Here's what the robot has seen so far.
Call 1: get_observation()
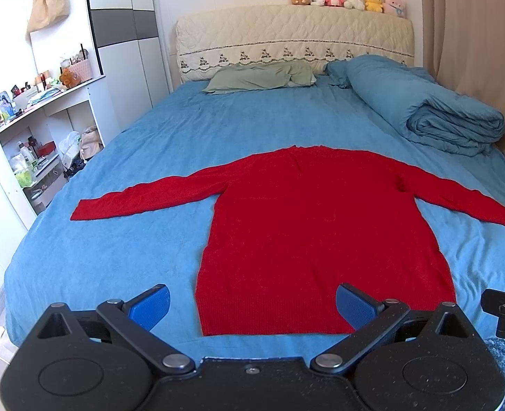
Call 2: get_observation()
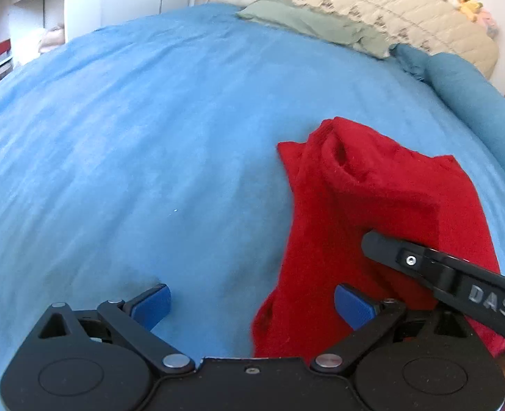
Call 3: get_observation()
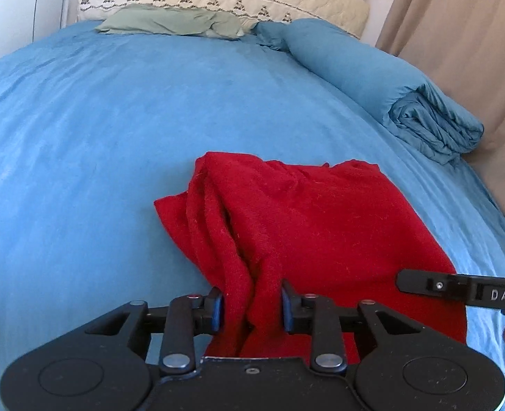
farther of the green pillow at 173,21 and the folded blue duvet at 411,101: The green pillow.
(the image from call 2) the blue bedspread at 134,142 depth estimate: 225 millimeters.
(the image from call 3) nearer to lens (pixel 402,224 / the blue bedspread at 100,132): Pixel 402,224.
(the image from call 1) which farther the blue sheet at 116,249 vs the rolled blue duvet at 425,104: The rolled blue duvet.
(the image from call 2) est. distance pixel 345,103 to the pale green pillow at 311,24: 791 millimeters.
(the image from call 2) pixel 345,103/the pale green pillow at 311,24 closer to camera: Pixel 345,103.
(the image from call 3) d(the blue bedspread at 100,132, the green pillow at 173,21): 1000 millimeters.
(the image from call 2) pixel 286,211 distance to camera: 203 millimeters.
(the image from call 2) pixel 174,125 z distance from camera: 256 millimeters.
